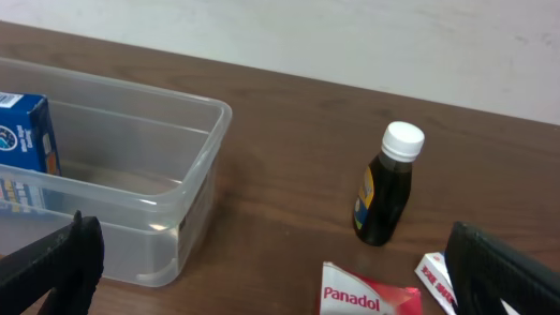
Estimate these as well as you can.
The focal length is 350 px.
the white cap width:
3 cm
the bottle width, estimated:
4 cm
